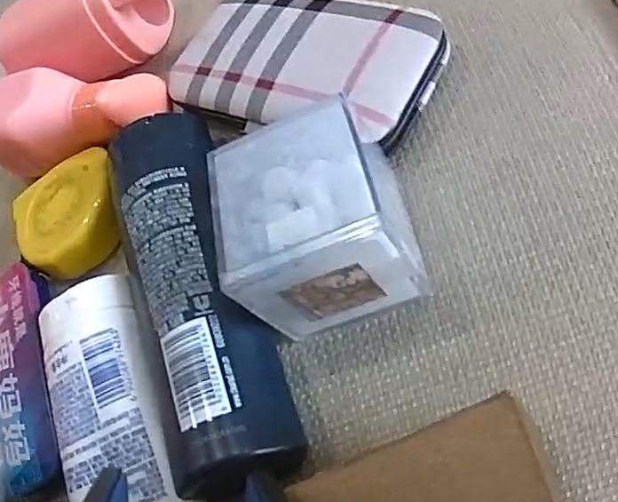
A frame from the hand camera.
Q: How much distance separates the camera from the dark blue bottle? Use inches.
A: 7.3
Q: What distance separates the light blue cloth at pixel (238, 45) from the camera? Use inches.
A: no light blue cloth visible
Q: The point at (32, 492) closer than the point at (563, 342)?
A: no
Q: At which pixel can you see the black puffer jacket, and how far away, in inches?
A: not in view
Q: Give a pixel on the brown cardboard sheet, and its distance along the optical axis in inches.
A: (448, 475), 5.1 in
